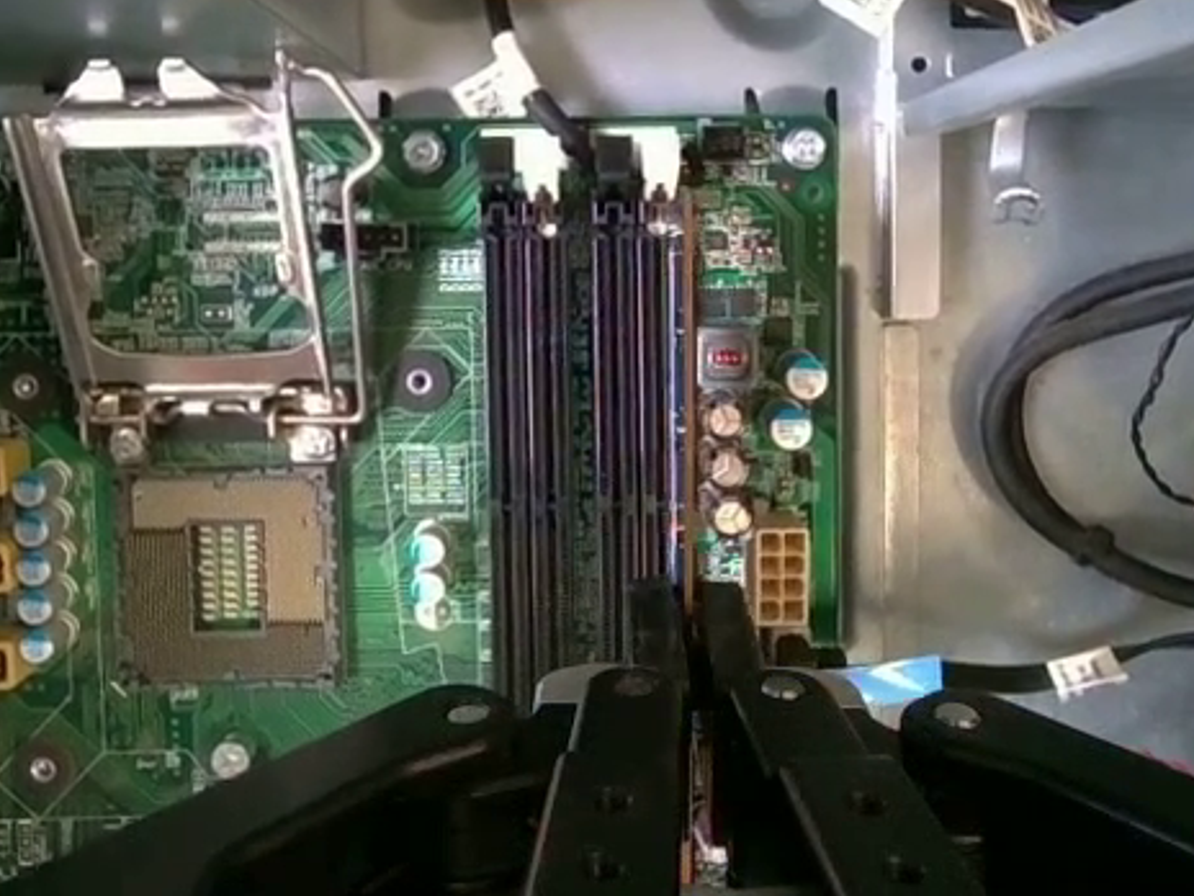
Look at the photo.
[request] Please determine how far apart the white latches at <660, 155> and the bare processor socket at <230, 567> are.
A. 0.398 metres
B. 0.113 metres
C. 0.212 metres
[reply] B.
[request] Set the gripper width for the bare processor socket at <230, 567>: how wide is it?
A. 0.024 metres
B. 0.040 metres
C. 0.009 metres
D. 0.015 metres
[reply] B.
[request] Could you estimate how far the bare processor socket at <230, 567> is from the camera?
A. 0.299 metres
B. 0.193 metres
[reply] B.
